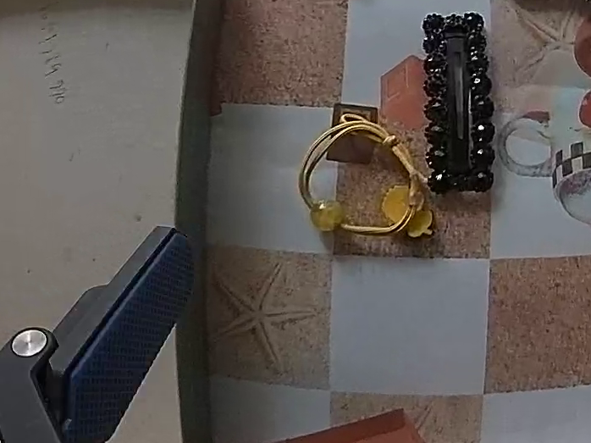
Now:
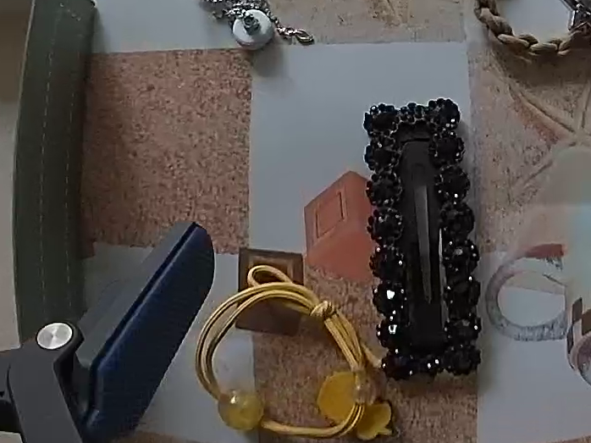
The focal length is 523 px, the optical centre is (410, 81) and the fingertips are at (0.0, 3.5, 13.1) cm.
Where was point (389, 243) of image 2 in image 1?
[437, 95]
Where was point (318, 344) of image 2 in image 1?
[383, 171]
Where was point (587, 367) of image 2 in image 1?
[566, 200]
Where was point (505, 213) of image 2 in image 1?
[511, 88]
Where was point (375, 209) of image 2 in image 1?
[428, 75]
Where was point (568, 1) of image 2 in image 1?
out of view
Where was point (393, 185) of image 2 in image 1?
[440, 60]
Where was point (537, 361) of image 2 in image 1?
[531, 191]
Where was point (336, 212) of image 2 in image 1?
[402, 80]
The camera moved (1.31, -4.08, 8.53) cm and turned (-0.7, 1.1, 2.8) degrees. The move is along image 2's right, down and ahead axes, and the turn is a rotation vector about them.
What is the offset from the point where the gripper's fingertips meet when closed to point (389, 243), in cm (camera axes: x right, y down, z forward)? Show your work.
Same point in image 1: (437, 95)
Lens distortion: small
Corrected for the turn = (437, 95) rotated by (0.7, -1.1, -2.8) degrees = (427, 88)
Shift in y = 88 - 243 = -155 px
Pixels from centre = 88 - 81 = 7 px
Depth = (focal length × move down - pixels from centre × move ahead) / shift = (523 × (-4.08) - 7 × 8.53) / (-155) = (-2133.84 - 59.71) / (-155) = -2193.55 / (-155) = 14.2 cm
Right of the camera = (x - centre x) × depth / focal length = (389 - 410) × 14.2 / 523 = -0.6 cm
Down from the camera = (y - centre y) × depth / focal length = (243 - 81) × 14.2 / 523 = 4.4 cm
Offset = (right, down, depth) - fingertips = (-0.6, 4.4, 14.2) - (0.0, 3.5, 13.1) = (-0.6, 0.9, 1.1) cm
Is that point where the fingertips would close? maybe
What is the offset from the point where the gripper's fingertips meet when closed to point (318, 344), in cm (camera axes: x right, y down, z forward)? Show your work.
Same point in image 1: (383, 171)
Lens distortion: too large to triangulate
Depth ≈ 13.7 cm
Right of the camera ≈ -2.7 cm
Down from the camera ≈ 7.6 cm
Offset = (right, down, depth) - fingertips = (-2.7, 7.6, 13.7) - (0.0, 3.5, 13.1) = (-2.7, 4.1, 0.6) cm
Is that point where the fingertips would close? no
